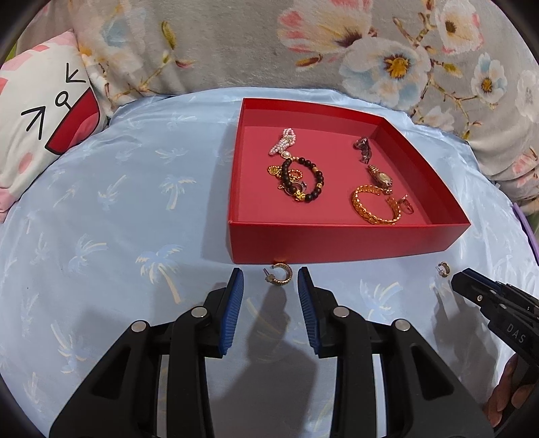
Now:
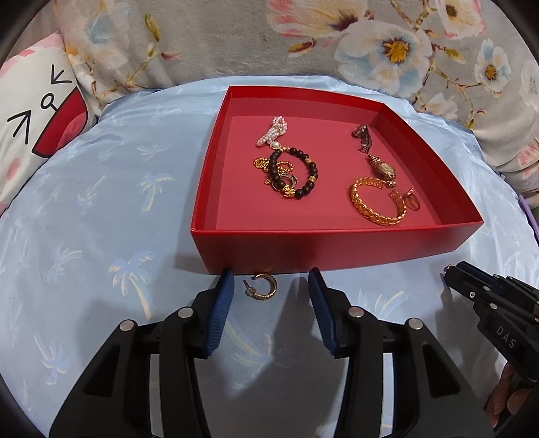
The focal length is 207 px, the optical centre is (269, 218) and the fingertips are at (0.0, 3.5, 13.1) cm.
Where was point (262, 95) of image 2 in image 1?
[272, 108]
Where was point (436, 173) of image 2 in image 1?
[428, 182]
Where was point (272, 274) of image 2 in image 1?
[288, 263]
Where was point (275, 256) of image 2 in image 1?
[291, 248]
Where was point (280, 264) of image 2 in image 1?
[295, 255]
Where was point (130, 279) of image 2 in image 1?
[158, 268]
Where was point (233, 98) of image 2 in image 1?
[247, 109]
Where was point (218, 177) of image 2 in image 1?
[238, 181]
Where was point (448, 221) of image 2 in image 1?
[437, 223]
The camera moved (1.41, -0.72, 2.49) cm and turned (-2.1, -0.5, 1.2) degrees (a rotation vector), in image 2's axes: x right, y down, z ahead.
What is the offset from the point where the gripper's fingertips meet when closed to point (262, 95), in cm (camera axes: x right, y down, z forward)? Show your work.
In image 1: (272, 108)
Lens distortion: too large to triangulate
Depth by eye: about 25.0 cm
Right of the camera: about -1.0 cm
Down from the camera: about -17.0 cm
Offset = (right, down, depth) - fingertips = (-1.0, -17.0, 25.0) - (0.0, 3.5, 13.1) = (-1.0, -20.5, 11.9) cm
Between the fingers? no
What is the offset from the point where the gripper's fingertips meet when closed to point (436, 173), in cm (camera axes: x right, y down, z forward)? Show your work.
In image 1: (428, 182)
Lens distortion: too large to triangulate
Depth by eye: about 17.7 cm
Right of the camera: about 19.1 cm
Down from the camera: about -5.2 cm
Offset = (right, down, depth) - fingertips = (19.1, -5.2, 17.7) - (0.0, 3.5, 13.1) = (19.1, -8.7, 4.6) cm
Between the fingers? no
